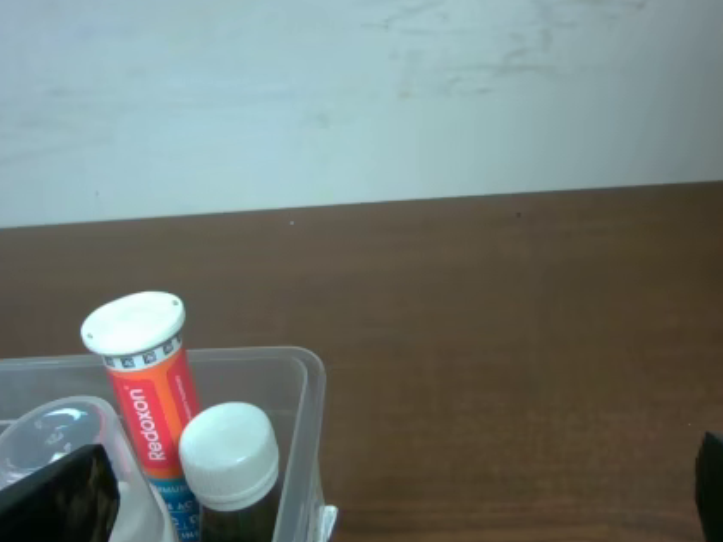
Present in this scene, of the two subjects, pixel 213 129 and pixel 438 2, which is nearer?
pixel 438 2

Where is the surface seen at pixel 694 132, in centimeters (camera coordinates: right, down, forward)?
(35.4, -14.7, 57.4)

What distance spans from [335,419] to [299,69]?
0.372 m

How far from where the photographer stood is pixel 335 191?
0.627 meters

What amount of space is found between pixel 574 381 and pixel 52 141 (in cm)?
57.8

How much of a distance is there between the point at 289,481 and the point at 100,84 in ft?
1.759

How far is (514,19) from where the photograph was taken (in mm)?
533

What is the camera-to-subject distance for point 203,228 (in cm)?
60.9

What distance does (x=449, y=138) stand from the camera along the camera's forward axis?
23.28 inches

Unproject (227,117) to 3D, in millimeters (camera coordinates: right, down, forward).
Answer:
(-140, -162, 591)

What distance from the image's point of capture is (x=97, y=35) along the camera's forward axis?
1.830 feet

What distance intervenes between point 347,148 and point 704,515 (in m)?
0.550

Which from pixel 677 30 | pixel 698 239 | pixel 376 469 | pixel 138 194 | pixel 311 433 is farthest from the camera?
pixel 138 194

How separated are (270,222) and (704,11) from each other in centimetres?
48.1

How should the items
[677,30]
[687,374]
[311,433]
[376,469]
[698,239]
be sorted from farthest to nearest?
[677,30], [698,239], [687,374], [376,469], [311,433]

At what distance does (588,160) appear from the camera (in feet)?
1.951

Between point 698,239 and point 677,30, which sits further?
point 677,30

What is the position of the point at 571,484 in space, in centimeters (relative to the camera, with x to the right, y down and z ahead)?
(10.9, 11.1, 28.5)

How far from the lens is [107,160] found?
62.0cm

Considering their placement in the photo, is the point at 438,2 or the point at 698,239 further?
the point at 438,2

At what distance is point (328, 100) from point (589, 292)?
1.061 ft

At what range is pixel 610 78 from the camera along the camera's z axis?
55.3 cm

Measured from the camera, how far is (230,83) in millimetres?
575
